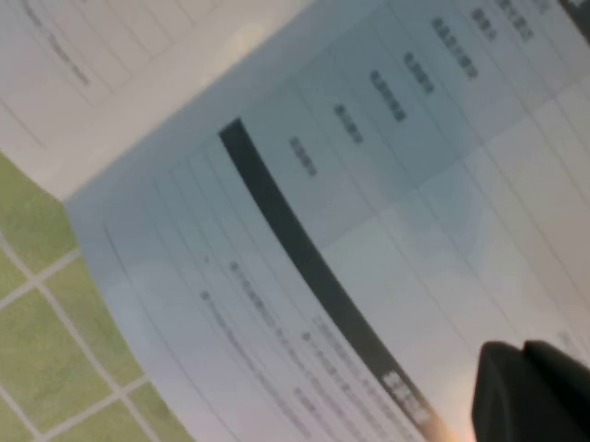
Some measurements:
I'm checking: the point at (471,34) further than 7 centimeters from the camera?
Yes
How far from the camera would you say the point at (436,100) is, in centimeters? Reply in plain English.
From the viewpoint of this photo, the point at (436,100) is 14.9 centimeters away.
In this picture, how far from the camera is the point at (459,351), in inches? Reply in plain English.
The point at (459,351) lies at roughly 6.4 inches from the camera.
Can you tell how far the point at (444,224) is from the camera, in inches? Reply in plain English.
Measured from the camera, the point at (444,224) is 6.1 inches away.
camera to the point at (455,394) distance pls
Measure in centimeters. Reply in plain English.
The range from the camera to the point at (455,394) is 16.7 centimeters.
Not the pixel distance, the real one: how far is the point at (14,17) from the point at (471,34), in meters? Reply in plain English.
Taking depth into account, the point at (14,17) and the point at (471,34) are 0.126 meters apart.
